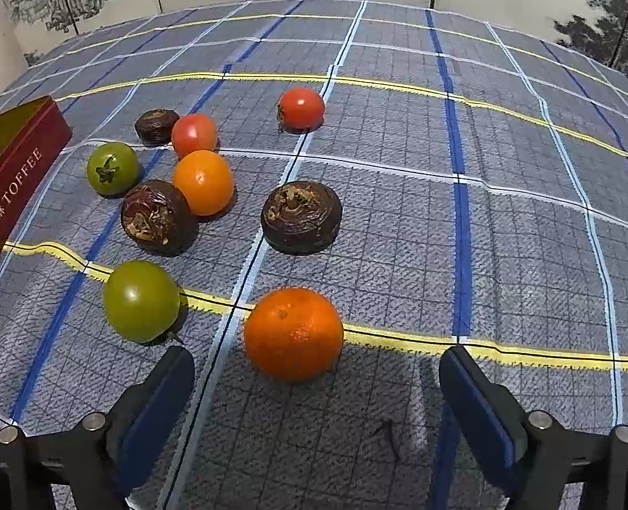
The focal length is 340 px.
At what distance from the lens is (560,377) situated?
0.408 feet

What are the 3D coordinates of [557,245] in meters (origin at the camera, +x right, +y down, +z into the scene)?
(0.145, -0.006, 0.165)

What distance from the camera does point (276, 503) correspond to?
10.6 cm

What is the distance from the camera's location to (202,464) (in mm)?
115

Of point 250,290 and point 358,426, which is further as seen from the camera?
point 250,290

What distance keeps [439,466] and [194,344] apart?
11.9 centimetres

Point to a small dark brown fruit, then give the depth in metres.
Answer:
(157, 126), 0.216 metres

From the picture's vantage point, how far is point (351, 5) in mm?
431

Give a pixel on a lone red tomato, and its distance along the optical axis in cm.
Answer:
(301,108), 21.1 cm

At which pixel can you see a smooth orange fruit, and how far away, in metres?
(203,183), 0.167 metres

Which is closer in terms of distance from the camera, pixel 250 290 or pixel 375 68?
pixel 250 290

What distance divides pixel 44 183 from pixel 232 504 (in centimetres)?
28.2

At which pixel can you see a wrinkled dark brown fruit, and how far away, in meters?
(159,216), 0.153 meters

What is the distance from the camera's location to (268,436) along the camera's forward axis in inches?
4.81

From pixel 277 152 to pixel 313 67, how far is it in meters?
0.135

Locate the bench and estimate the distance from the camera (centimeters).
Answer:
(513, 224), 17.5 centimeters

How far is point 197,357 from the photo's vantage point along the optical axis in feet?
0.465

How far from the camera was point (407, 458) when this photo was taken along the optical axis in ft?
0.374

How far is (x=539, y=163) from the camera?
0.208m

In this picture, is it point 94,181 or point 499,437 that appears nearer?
point 499,437

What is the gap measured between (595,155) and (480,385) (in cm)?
27.7

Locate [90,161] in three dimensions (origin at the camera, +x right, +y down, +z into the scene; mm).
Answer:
(-148, -62, 184)

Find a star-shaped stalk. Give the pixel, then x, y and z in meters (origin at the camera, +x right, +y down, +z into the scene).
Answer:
(109, 172), at (-0.128, -0.052, 0.181)
